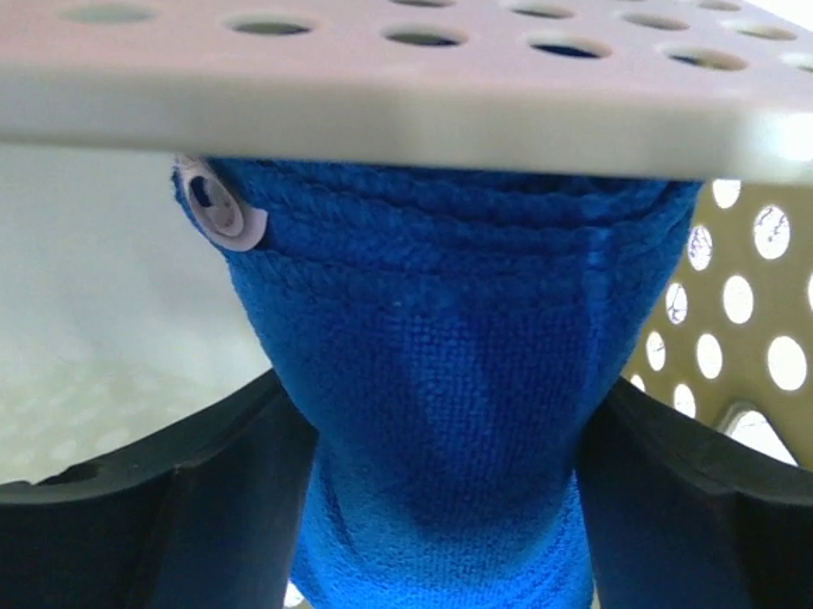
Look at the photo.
Guess how far the royal blue towel at (449, 291) is from the lens. [centimeters] A rough figure will do. Number only.
8

